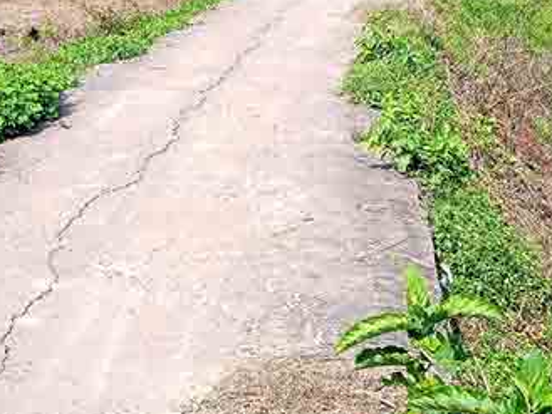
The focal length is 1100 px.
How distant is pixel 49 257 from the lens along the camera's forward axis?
6.44 metres

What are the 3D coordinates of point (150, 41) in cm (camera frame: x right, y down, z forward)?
(-145, -192, 1255)

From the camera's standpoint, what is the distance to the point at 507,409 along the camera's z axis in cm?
340

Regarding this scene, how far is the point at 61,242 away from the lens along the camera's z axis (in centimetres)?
665

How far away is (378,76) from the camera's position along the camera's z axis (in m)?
10.3

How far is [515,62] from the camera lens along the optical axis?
13.3 m

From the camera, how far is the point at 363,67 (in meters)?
10.7

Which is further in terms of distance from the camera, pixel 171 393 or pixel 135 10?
pixel 135 10

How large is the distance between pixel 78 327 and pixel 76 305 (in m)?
0.25

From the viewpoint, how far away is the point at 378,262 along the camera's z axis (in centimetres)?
643

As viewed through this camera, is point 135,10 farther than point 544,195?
Yes

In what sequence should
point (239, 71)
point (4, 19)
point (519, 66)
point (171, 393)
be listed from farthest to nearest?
point (4, 19) → point (519, 66) → point (239, 71) → point (171, 393)

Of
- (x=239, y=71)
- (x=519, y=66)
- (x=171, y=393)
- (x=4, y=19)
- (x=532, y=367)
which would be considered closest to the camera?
(x=532, y=367)

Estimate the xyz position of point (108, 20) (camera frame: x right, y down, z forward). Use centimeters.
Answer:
(-212, -236, 1371)

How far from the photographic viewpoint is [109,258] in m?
6.43

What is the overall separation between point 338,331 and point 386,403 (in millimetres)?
771

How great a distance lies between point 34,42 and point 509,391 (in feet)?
41.1

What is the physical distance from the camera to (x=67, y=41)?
14.0 metres

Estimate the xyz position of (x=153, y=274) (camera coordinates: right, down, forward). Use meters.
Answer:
(-0.70, 0.38, 6.25)

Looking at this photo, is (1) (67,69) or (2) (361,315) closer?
(2) (361,315)

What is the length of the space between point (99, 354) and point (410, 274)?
1.79 m

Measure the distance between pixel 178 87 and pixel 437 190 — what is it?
3.42 meters

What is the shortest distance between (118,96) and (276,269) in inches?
170
